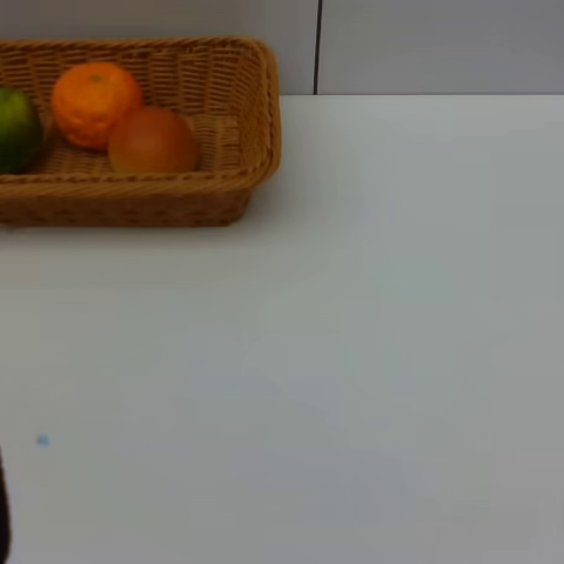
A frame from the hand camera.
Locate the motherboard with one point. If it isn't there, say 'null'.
null
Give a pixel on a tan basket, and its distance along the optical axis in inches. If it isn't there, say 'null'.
[242, 176], 18.9 inches
